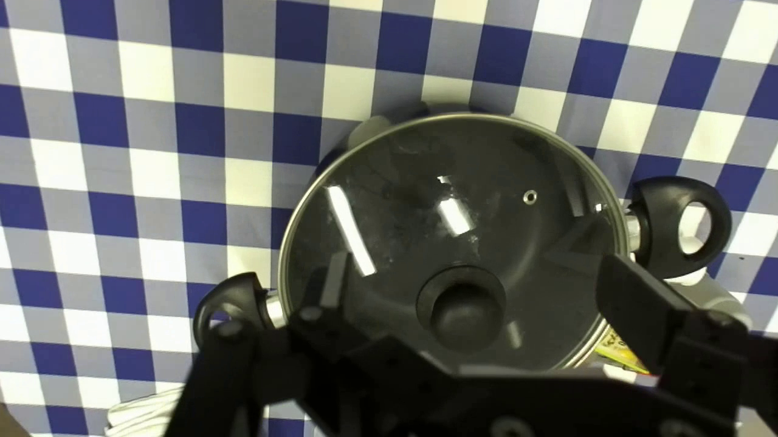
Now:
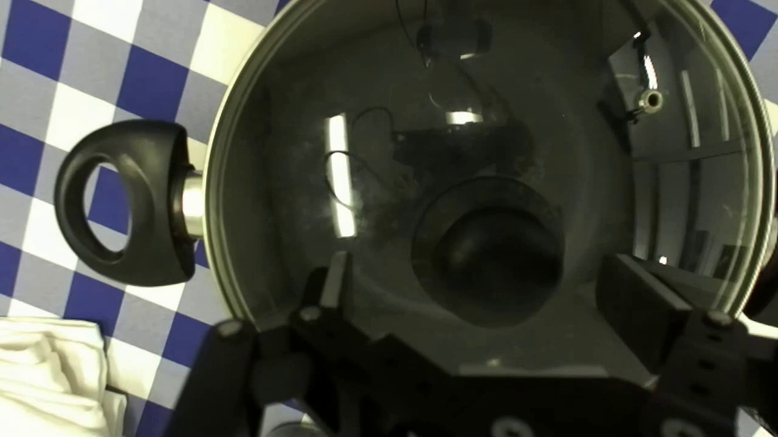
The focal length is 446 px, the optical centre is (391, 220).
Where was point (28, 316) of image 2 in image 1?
[169, 387]
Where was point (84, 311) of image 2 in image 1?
hidden
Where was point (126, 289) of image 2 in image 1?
hidden
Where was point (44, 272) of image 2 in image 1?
[170, 357]
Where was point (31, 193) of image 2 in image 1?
[144, 311]
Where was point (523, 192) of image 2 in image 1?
[469, 271]
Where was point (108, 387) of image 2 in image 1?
hidden
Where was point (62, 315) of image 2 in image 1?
hidden
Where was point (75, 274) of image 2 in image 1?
[191, 352]
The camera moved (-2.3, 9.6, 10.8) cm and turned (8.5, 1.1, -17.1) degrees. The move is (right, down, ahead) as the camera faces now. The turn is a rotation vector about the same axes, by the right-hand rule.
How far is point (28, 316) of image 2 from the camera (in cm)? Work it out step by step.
Same point in image 1: (169, 387)
Lens distortion: small
Corrected for the turn = (169, 387) rotated by (-8.5, -1.1, 17.1) degrees = (93, 387)
Parallax in y = 387 - 316 = 71 px
Pixels from centre = 387 - 220 = 167 px
Depth = (focal length × move down - pixels from centre × move ahead) / parallax = (446 × 9.6 - 167 × 10.8) / 71 = (4281.6 - 1803.6) / 71 = 2478 / 71 = 34.9 cm
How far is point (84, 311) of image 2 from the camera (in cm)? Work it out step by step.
Same point in image 1: hidden, so can't triangulate
Depth ≈ 34.3 cm
